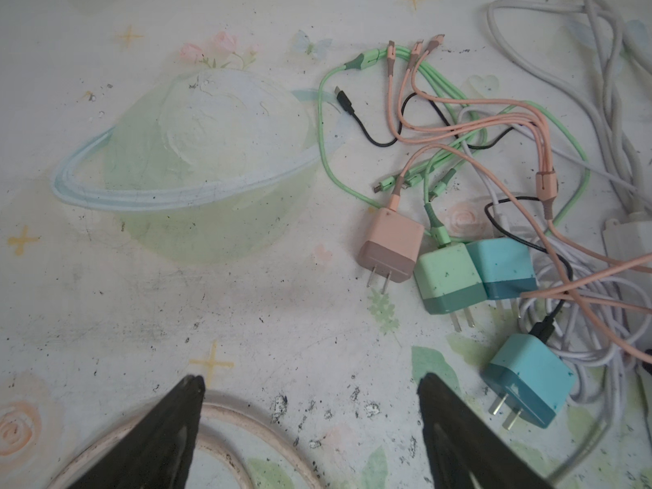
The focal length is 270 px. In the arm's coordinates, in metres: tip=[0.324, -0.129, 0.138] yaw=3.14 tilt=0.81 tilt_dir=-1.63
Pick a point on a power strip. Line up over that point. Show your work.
Power strip: pixel (624, 238)
Spot straight below the gripper: (300, 364)
Error right in the image: about 0.305 m
Error up in the image: about 0.096 m
Image right, in the arm's axes = (cos(yaw), sin(yaw)) = (cos(3.14), sin(3.14)) = (-1.000, 0.002)
Image up, in the arm's axes = (-sin(yaw), cos(yaw)) = (-0.002, -1.000)
Move = error right * image right + error up * image up = 0.305 * (-1.000, 0.002) + 0.096 * (-0.002, -1.000) = (-0.305, -0.095) m
Goal = tip + move = (0.324, -0.129) + (-0.305, -0.095) = (0.019, -0.224) m
Length of the move = sqrt((-0.305)^2 + (-0.095)^2) = 0.319 m
Lined up before moving (within 0.02 m)? 0.319 >= 0.02, so no
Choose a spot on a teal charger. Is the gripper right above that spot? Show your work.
Teal charger: pixel (502, 257)
Spot straight below the gripper: (300, 364)
Error right in the image: about 0.160 m
Error up in the image: about 0.072 m
Image right, in the arm's axes = (cos(yaw), sin(yaw)) = (cos(3.14), sin(3.14)) = (-1.000, 0.002)
Image up, in the arm's axes = (-sin(yaw), cos(yaw)) = (-0.002, -1.000)
Move = error right * image right + error up * image up = 0.160 * (-1.000, 0.002) + 0.072 * (-0.002, -1.000) = (-0.160, -0.072) m
Goal = tip + move = (0.324, -0.129) + (-0.160, -0.072) = (0.164, -0.201) m
Length of the move = sqrt((-0.160)^2 + (-0.072)^2) = 0.175 m
Lined up (within 0.02 m)? 0.175 >= 0.02, so no
